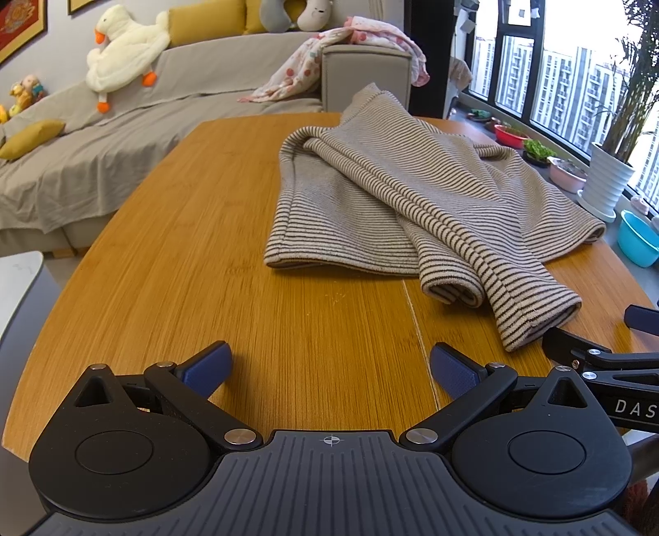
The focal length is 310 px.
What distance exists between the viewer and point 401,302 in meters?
0.183

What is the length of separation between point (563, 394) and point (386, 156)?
0.853ft

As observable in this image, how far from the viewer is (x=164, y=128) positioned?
2.571 feet

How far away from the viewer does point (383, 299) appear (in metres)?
0.185

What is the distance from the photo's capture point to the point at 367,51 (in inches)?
25.81

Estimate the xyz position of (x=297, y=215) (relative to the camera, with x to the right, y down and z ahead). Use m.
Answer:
(-0.022, -0.039, 0.207)

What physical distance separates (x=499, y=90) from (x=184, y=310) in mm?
3718

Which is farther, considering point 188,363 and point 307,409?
point 307,409

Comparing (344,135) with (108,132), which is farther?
(108,132)

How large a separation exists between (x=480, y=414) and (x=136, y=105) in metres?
1.648

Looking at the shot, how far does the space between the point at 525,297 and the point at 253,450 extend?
0.149 m

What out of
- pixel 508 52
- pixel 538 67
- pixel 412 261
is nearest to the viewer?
pixel 412 261

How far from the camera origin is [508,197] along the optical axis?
0.261 m

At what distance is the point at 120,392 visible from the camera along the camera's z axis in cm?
6.8

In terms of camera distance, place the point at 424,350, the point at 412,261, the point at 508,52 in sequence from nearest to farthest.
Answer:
1. the point at 424,350
2. the point at 412,261
3. the point at 508,52

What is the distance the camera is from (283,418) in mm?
129

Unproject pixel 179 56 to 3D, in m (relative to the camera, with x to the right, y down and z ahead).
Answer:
(-0.695, -0.993, 1.033)

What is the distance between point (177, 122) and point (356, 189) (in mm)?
833

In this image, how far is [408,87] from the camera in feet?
2.364

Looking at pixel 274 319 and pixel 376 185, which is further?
pixel 376 185

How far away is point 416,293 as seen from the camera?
188 millimetres

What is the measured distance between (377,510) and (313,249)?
16.2 centimetres

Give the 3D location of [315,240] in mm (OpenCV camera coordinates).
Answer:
(-10, -21, 197)
